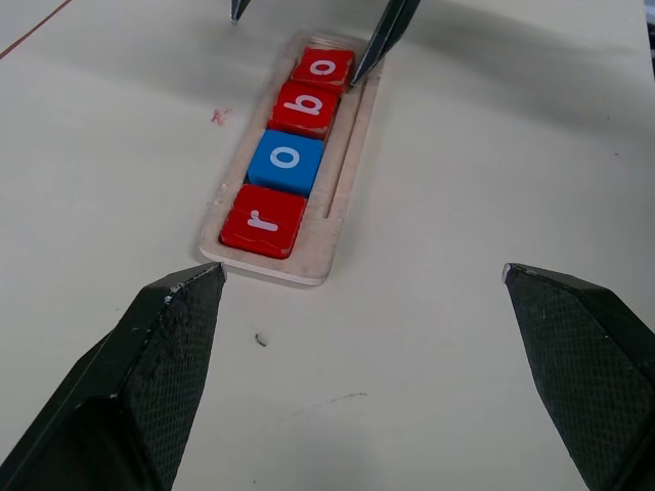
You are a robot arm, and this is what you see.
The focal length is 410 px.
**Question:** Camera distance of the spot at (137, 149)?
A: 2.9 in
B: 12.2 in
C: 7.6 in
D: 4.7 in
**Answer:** C

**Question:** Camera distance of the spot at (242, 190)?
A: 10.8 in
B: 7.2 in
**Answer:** B

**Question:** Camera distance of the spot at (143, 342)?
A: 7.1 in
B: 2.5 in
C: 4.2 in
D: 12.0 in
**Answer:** B

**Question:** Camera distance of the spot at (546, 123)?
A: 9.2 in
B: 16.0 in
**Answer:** A

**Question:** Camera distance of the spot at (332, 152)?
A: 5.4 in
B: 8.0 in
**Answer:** B

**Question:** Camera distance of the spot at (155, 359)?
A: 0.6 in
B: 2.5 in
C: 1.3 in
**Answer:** B

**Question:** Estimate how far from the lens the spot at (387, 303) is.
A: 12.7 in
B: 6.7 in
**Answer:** B

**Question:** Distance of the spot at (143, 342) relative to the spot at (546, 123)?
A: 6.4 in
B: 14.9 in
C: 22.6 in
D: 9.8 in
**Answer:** D

